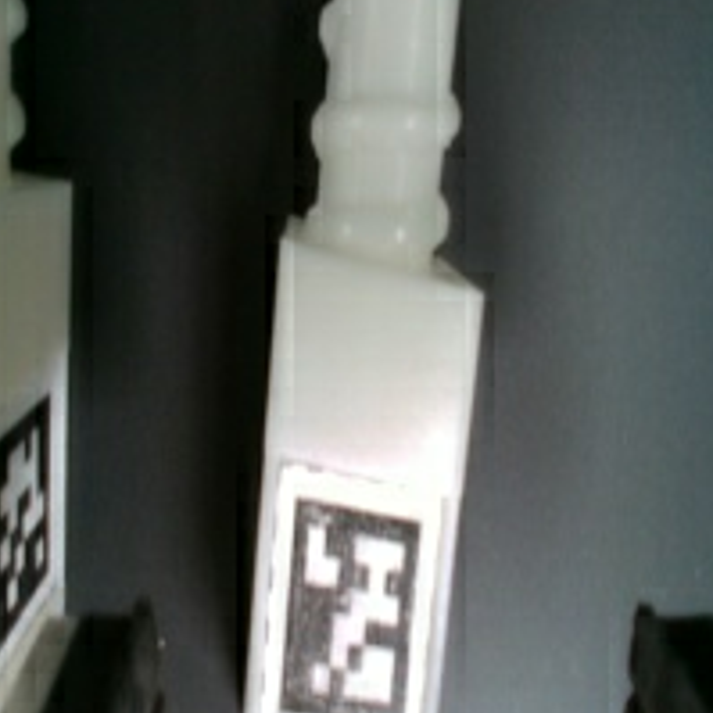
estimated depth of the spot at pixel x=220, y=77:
11cm.
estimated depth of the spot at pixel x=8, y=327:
9cm.
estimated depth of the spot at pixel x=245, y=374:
12cm.
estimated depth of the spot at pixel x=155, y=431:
12cm.
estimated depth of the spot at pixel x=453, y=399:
9cm.
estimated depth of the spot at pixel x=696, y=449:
14cm.
